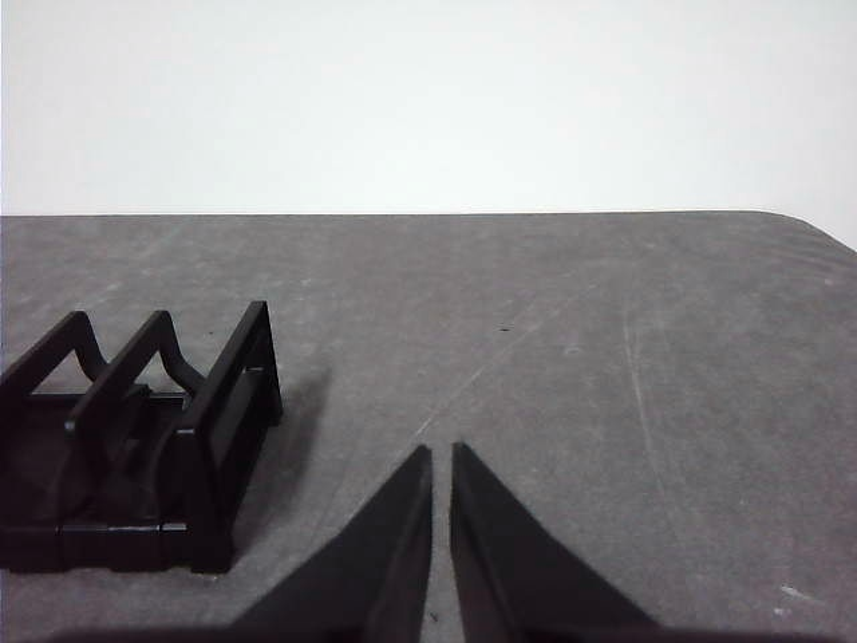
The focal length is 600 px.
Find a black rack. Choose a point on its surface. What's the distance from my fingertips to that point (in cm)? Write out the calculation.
Where the fingertips would meet: at (444, 464), depth ~ 12.3 cm
Black rack: at (123, 476), depth ~ 27.1 cm
Ahead = object depth - fingertip depth = 27.1 - 12.3 = 14.8 cm
Right of the fingertips ~ -14.2 cm
Down from the fingertips ~ 4.0 cm
Distance = sqrt(ahead**2 + right**2 + down**2) = sqrt(14.8**2 + (-14.2)**2 + 4.0**2) = 20.9 cm
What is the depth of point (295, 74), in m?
0.660
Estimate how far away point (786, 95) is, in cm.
67.9
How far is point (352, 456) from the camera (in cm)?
33.8
